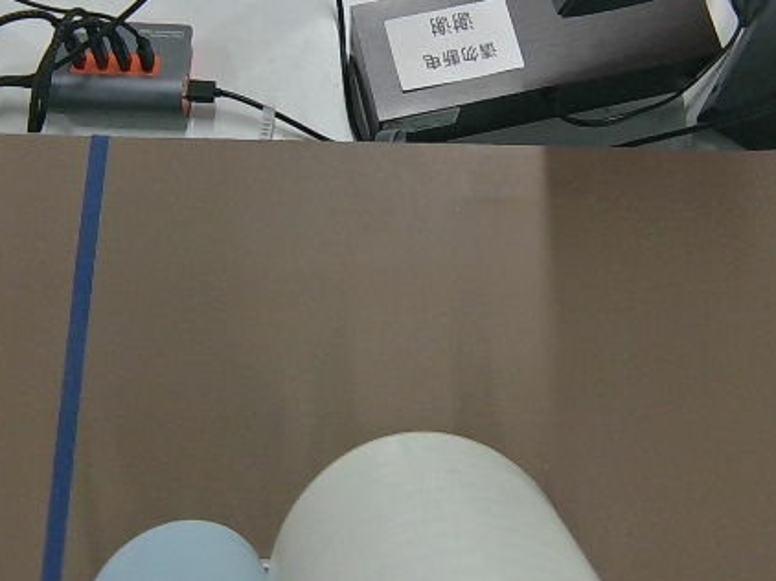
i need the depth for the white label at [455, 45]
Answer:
Roughly 53.6 centimetres.
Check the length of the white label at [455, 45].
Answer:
About 7.8 centimetres.
